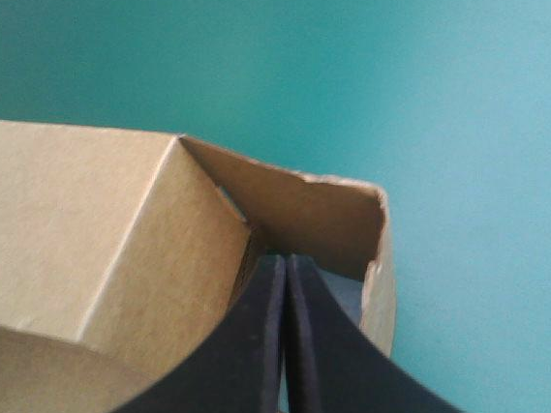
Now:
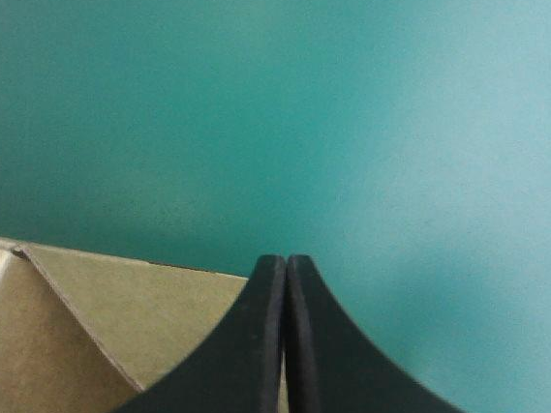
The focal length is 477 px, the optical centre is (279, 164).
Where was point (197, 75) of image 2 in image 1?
[227, 100]
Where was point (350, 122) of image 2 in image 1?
[340, 136]
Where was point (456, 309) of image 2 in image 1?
[414, 262]
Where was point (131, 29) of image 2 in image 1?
[177, 65]
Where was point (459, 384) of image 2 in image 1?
[416, 314]
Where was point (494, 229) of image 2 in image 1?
[440, 207]
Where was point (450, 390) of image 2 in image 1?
[410, 318]
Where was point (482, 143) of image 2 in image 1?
[432, 151]
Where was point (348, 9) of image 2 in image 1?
[340, 61]
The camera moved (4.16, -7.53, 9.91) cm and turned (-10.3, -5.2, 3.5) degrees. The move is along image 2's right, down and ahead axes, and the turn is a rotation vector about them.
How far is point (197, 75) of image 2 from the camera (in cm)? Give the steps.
Match in image 1: (227, 100)
Lens distortion: small
Without the rotation = (227, 100) rotated by (10.3, 5.2, -3.5) degrees = (263, 12)
Disparity in x = 263 - 197 = 66 px
Pixels from centre = 263 - 279 = -16 px
Depth = (focal length × move right - pixels from centre × move ahead) / disparity = (477 × 4.16 - (-16) × 9.91) / 66 = (1984.32 - (-158.56)) / 66 = 2142.88 / 66 = 32.5 cm
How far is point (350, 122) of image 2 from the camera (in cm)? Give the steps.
Match in image 1: (340, 136)
Lens distortion: small
Without the rotation = (340, 136) rotated by (10.3, 5.2, -3.5) degrees = (382, 42)
Disparity in y = 42 - 122 = -80 px
Pixels from centre = 42 - 164 = -122 px
Depth = (focal length × move down - pixels from centre × move ahead) / disparity = (477 × (-7.53) - (-122) × 9.91) / (-80) = (-3591.81 - (-1209.02)) / (-80) = -2382.79 / (-80) = 29.8 cm
